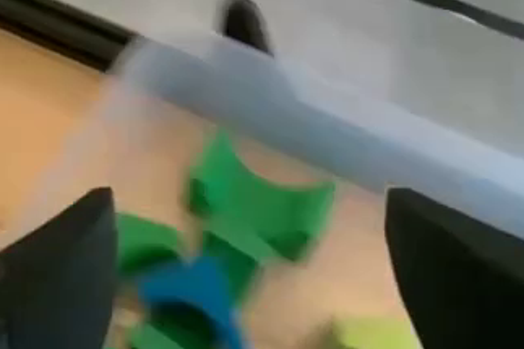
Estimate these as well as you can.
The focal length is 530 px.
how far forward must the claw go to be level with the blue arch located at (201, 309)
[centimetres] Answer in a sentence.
The gripper's remaining advance to be level with the blue arch located at (201, 309) is 6.7 cm.

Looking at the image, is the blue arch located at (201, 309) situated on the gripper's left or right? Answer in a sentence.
Relative to my fingers, the blue arch located at (201, 309) is on my left.

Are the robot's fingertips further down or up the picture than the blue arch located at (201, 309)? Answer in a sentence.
In the picture, the robot's fingertips appear further up.

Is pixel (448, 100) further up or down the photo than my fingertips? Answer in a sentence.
In the photo, pixel (448, 100) appears further up.

